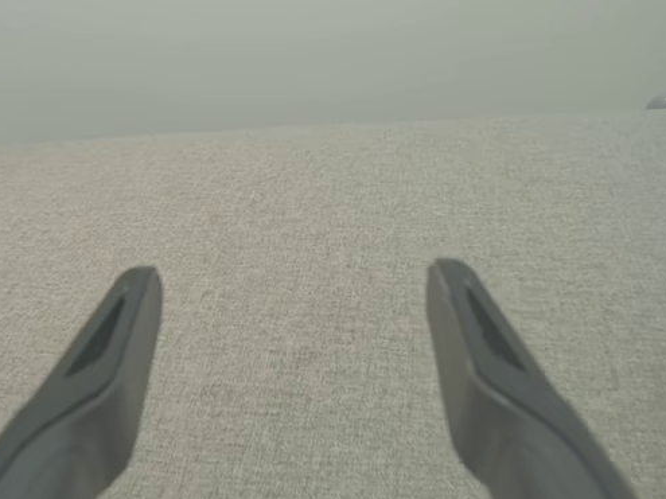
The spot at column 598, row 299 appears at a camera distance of 25.1 cm.
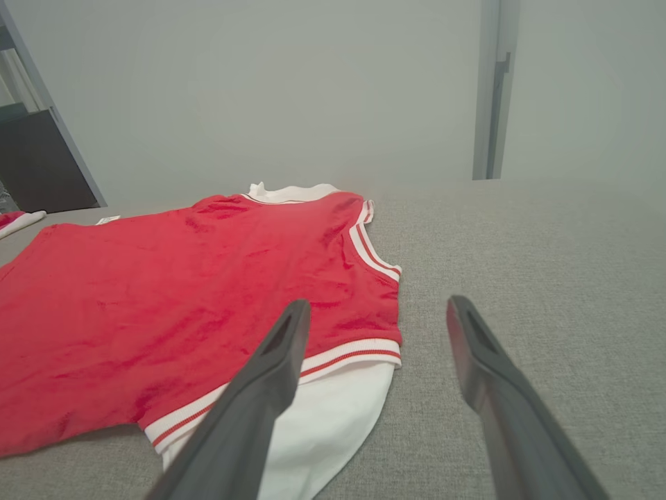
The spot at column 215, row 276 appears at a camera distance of 31.9 cm.
